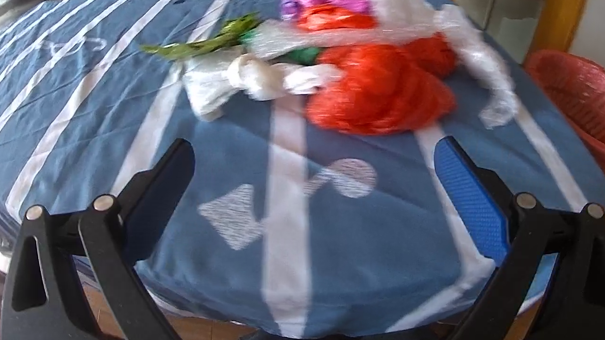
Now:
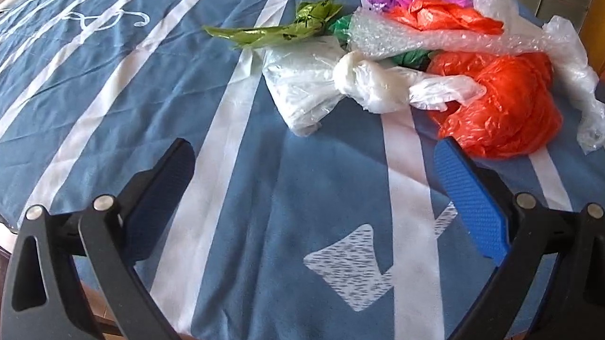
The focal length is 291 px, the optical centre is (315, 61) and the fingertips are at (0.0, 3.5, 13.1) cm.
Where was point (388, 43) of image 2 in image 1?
[276, 45]
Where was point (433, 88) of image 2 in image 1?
[302, 76]
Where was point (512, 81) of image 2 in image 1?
[369, 64]
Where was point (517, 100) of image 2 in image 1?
[374, 80]
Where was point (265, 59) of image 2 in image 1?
[187, 68]
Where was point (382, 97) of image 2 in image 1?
[262, 87]
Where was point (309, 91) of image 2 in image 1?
[212, 88]
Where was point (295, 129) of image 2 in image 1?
[201, 116]
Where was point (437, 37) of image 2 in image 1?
[318, 35]
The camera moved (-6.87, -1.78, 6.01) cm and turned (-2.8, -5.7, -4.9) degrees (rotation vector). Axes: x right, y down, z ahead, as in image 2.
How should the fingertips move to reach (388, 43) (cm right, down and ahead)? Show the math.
Same point in image 1: (276, 45)
Lens distortion: small
Corrected for the turn = (276, 45) rotated by (2.8, 5.7, 4.9) degrees = (307, 29)
Shift in x = 307 - 388 = -81 px
Pixels from centre = 307 - 315 = -8 px
Depth = (focal length * move right - pixels from centre * move ahead) / shift = (291 * (-6.87) - (-8) * 6.01) / (-81) = (-1999.17 - (-48.08)) / (-81) = -1951.09 / (-81) = 24.1 cm
Right of the camera = (x - centre x) * depth / focal length = (388 - 315) * 24.1 / 291 = 6.0 cm
Down from the camera = (y - centre y) * depth / focal length = (43 - 61) * 24.1 / 291 = -1.5 cm
Offset = (right, down, depth) - fingertips = (6.0, -1.5, 24.1) - (0.0, 3.5, 13.1) = (6.0, -5.0, 11.0) cm
If I closed now, would that point be between the fingertips? no
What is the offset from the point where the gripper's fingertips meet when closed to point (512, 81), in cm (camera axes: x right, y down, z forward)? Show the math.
Same point in image 1: (369, 64)
Lens distortion: too large to triangulate
Depth by eye ~ 16.6 cm
Right of the camera ~ 13.5 cm
Down from the camera ~ 1.4 cm
Offset = (right, down, depth) - fingertips = (13.5, 1.4, 16.6) - (0.0, 3.5, 13.1) = (13.5, -2.1, 3.5) cm
If I closed now, would that point be between the fingertips? no
